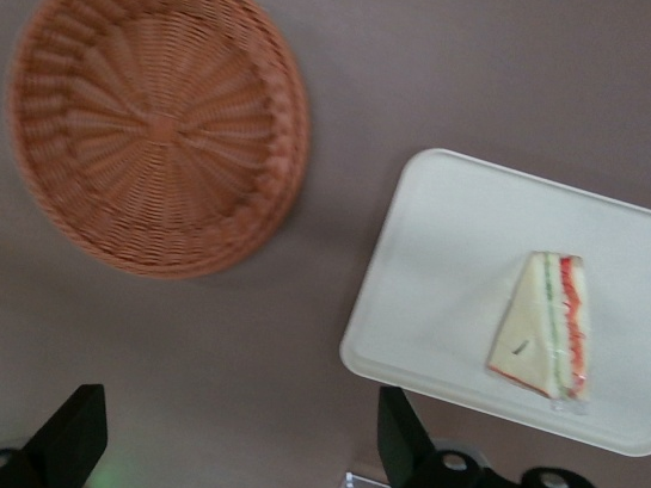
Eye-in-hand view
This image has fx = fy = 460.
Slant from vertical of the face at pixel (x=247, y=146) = 85 deg
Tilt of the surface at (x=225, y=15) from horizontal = 65 deg
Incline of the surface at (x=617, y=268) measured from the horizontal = 0 deg
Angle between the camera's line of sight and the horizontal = 73 deg
